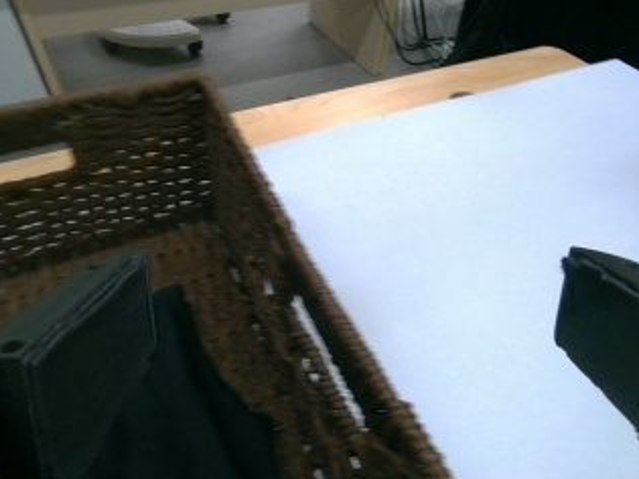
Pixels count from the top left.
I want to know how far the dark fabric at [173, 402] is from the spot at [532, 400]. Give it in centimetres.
21.8 centimeters

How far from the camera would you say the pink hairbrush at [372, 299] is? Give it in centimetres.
not found

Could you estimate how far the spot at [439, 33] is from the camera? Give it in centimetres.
201.3 centimeters

